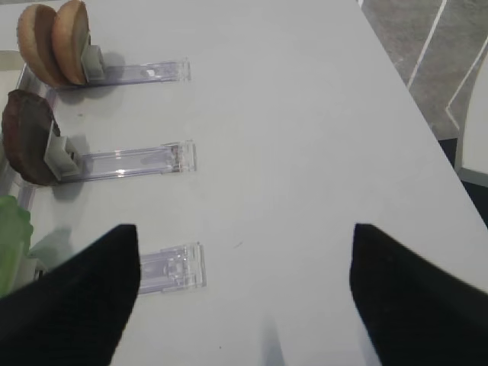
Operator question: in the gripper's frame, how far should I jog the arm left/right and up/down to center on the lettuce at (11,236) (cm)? left by 18 centimetres, then down by 8 centimetres
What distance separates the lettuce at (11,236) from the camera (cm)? 28 centimetres
